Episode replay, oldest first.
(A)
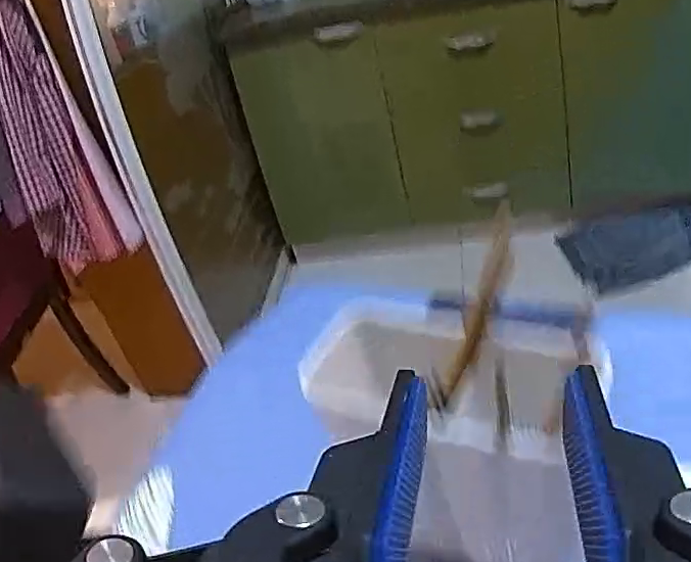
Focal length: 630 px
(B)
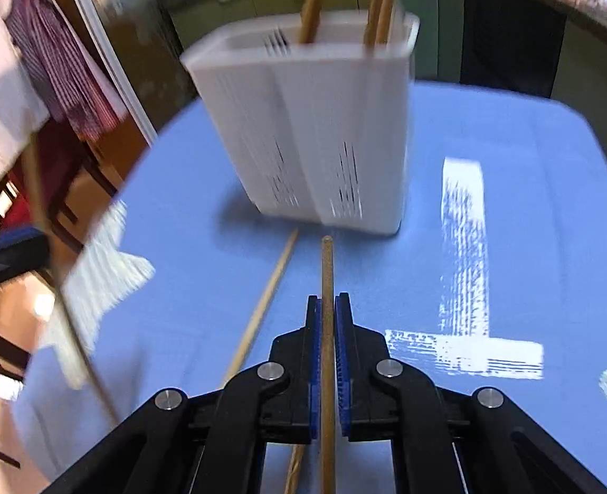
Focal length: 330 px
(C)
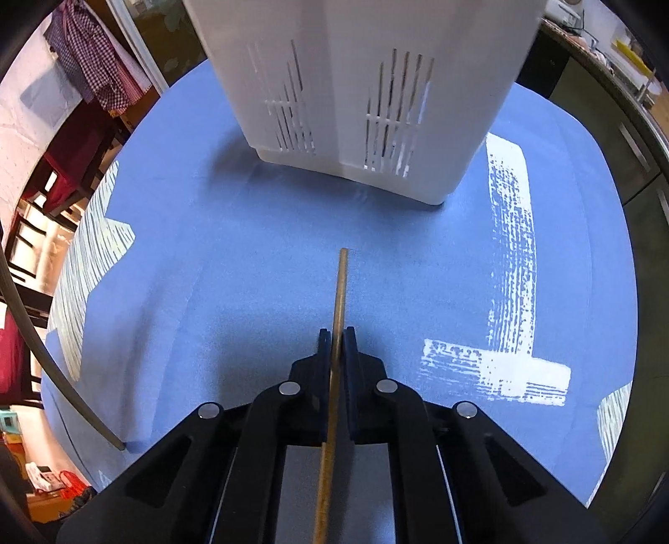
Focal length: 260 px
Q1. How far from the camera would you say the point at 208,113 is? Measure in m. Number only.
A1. 0.20

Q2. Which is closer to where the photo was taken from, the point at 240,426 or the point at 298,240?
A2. point at 240,426

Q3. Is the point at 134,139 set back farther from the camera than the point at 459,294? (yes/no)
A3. Yes.

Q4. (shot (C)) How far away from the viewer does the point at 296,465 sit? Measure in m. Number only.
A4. 0.11

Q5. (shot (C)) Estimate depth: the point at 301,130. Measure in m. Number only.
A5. 0.12

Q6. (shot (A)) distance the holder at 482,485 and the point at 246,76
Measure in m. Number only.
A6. 1.54

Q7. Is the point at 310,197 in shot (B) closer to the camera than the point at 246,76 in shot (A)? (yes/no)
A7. Yes.

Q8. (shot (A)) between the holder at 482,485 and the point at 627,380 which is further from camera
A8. point at 627,380

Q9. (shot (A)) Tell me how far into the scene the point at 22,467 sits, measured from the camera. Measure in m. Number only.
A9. 0.15

